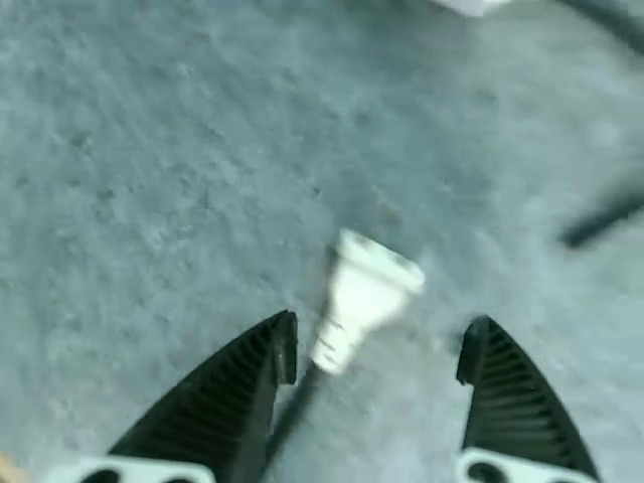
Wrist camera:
distance camera the point at column 481, row 43
(in m) Answer: ~0.118 metres.
How far does the smooth white plastic plug at column 367, row 287 lie from the point of view of this shot (m)? Answer: ~0.131 metres.
How far does the point at column 31, row 216 lie from the point of view of this shot (m)? Answer: ~0.123 metres.
How far is the point at column 560, row 266 from me, looking through this camera (m)? Answer: ~0.132 metres.
What's the z-distance of the point at column 104, row 246 from the camera (m)? Answer: ~0.126 metres.
Checking: how far is the point at column 428, row 243 from my camera right now (m)? Answer: ~0.129 metres.
I'd like the distance from the camera to the point at column 616, row 448. (in m) Answer: ~0.146 metres.
